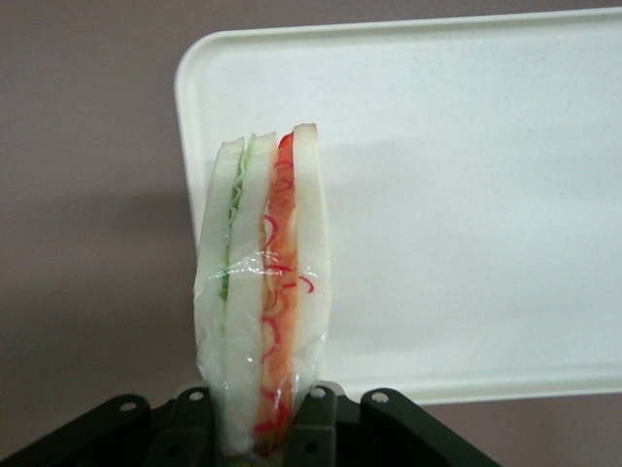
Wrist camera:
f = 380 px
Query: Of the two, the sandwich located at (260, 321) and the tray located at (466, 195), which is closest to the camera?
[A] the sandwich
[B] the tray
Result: [A]
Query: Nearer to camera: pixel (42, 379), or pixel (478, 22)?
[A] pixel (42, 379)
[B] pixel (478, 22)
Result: [B]
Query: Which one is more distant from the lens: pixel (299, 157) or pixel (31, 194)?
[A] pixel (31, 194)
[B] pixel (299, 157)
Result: [A]
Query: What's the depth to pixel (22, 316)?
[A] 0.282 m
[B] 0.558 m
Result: [A]
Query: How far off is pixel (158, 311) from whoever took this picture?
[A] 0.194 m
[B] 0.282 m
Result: [B]
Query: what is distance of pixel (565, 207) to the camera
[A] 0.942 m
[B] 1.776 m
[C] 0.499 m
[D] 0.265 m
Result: [D]
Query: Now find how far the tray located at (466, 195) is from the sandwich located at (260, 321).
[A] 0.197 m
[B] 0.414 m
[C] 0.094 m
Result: [A]
